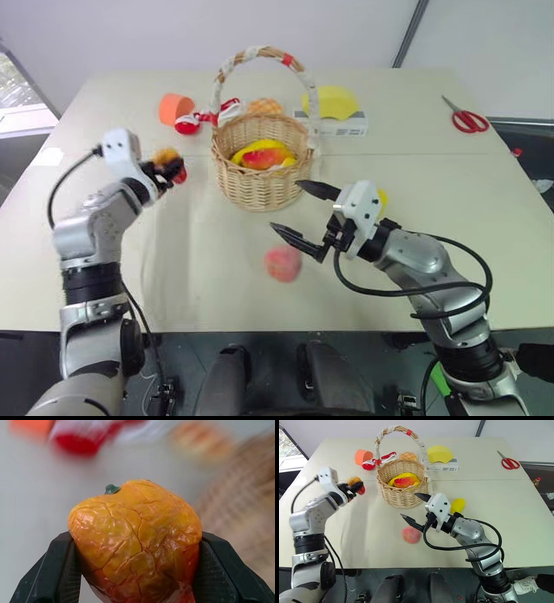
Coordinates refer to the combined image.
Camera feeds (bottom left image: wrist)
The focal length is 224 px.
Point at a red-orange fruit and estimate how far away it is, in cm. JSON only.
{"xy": [138, 553], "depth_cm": 7.4}
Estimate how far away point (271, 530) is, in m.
0.127
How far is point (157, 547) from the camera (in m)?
0.076
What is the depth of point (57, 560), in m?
0.072
